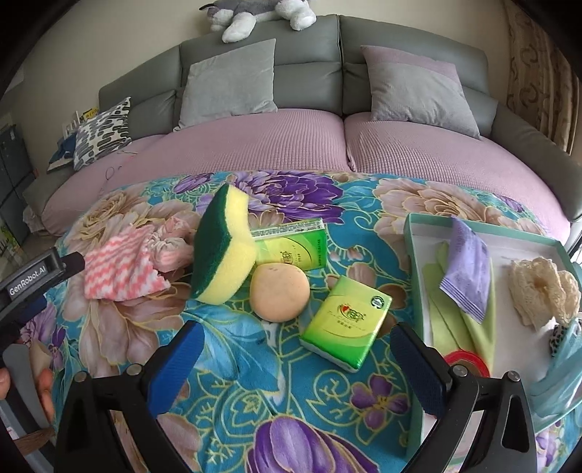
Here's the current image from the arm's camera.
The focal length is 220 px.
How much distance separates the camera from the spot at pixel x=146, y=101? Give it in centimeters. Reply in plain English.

Along the camera's viewing axis, the spot at pixel x=146, y=101 is 78.0 centimeters out.

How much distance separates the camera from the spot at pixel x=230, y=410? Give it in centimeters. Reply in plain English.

Along the camera's viewing axis, the spot at pixel x=230, y=410 is 13.3 centimeters out.

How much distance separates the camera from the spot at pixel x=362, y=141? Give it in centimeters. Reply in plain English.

Along the camera's viewing axis, the spot at pixel x=362, y=141 is 47.7 centimeters out.

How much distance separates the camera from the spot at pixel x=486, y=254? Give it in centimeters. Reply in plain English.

Along the camera's viewing axis, the spot at pixel x=486, y=254 is 16.9 centimeters out.

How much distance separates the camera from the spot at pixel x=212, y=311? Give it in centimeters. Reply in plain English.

Along the camera's viewing axis, the spot at pixel x=212, y=311 is 18.7 centimeters out.

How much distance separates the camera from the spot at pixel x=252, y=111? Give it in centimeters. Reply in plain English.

Along the camera's viewing axis, the spot at pixel x=252, y=111 is 63.1 centimeters out.

